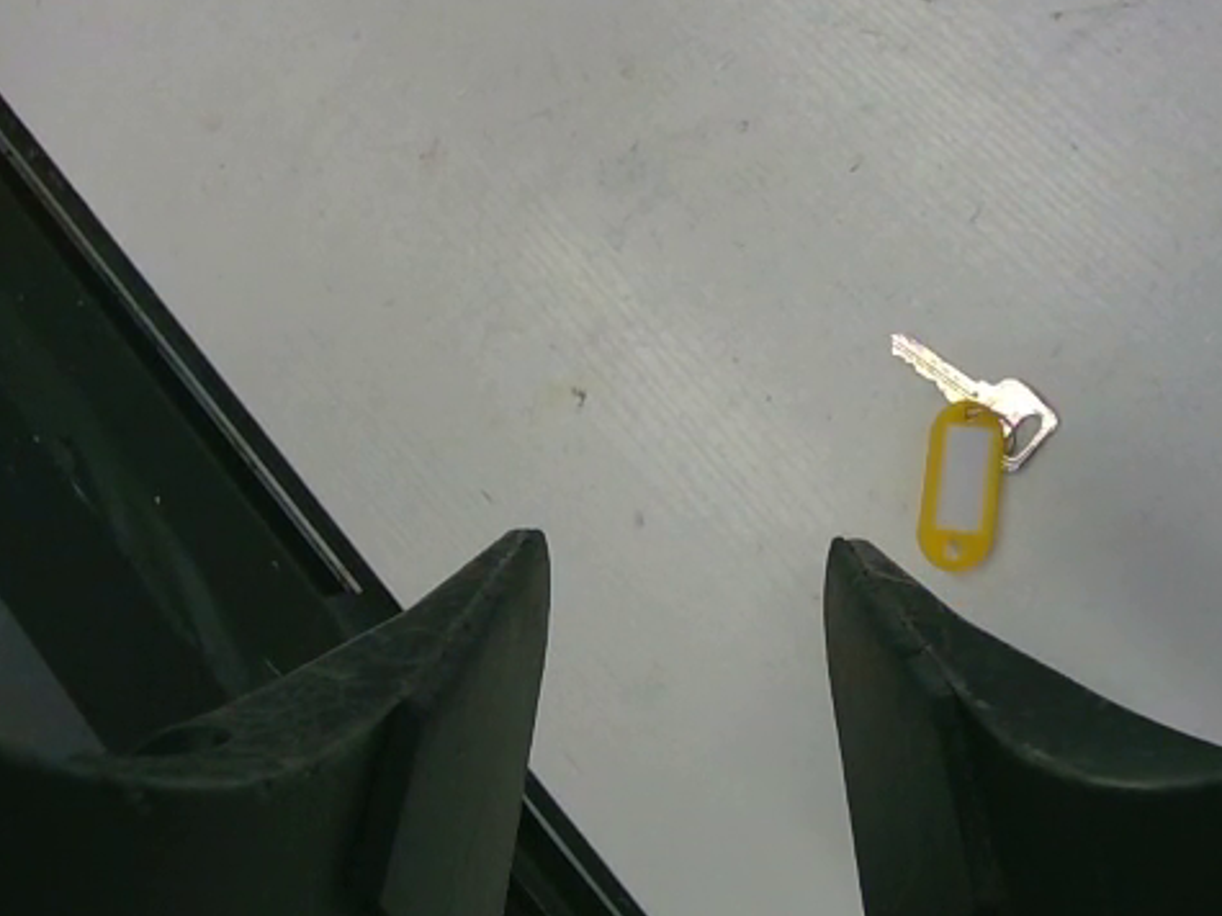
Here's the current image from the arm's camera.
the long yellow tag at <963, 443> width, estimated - 21 millimeters.
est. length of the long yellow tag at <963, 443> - 48 millimeters.
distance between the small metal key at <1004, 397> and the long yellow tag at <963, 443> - 19 millimeters.
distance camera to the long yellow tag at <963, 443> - 287 millimeters.
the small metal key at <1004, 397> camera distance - 291 millimeters.
